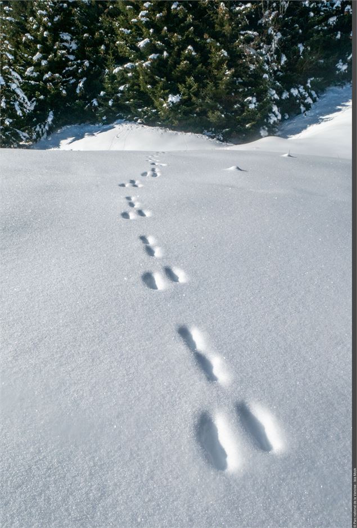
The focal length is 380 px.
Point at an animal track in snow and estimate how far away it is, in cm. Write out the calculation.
Pixel: (217, 442)
Edges: (204, 412), (230, 471)
Size in the image = √((230 − 204)² + (471 − 412)²) = 64 px
True size ≈ 10.5 cm
Depth = focal length × true size / size in the image = 380 × 10.5 / 64 = 62.3 cm
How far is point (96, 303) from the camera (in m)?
0.750
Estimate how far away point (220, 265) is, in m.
0.838
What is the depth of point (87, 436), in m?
0.621
